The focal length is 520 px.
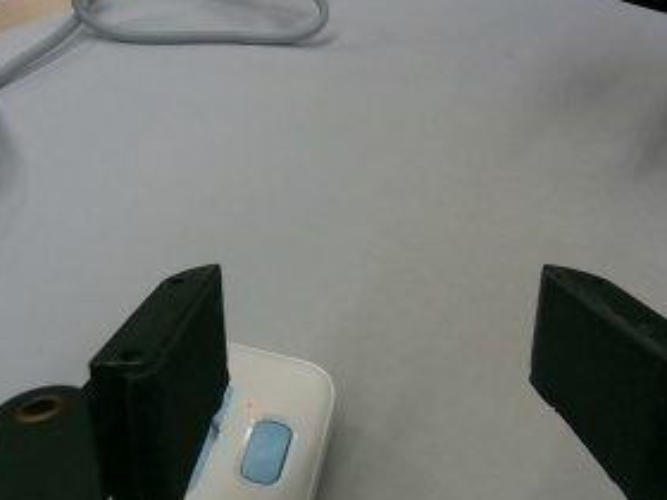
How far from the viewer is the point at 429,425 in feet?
0.63

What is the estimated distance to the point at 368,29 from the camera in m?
0.40

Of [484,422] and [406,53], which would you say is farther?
[406,53]

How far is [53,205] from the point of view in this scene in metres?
0.25

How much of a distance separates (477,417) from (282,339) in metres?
0.08

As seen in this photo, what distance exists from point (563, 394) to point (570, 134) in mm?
274

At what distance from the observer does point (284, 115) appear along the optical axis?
1.031 feet

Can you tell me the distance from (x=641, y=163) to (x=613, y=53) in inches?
5.50

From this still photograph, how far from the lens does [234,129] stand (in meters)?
0.30

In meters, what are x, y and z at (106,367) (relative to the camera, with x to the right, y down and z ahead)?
(-0.030, 0.015, 0.067)

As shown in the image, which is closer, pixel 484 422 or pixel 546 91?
pixel 484 422

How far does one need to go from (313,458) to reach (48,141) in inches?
9.15

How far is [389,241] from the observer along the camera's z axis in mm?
251

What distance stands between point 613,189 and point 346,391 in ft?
0.66

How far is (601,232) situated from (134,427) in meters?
0.26

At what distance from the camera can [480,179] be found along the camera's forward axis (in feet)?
0.94

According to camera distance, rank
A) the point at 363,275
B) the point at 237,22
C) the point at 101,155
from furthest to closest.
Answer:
the point at 237,22 → the point at 101,155 → the point at 363,275

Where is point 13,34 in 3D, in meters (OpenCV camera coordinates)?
(-0.217, -0.146, 0.354)

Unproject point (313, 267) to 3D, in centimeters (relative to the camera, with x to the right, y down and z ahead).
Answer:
(-0.9, 0.8, 23.7)

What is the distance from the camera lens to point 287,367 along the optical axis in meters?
0.17

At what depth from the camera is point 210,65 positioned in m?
0.35

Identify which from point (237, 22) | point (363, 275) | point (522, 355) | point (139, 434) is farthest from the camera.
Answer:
point (237, 22)

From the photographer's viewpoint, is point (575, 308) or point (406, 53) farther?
point (406, 53)
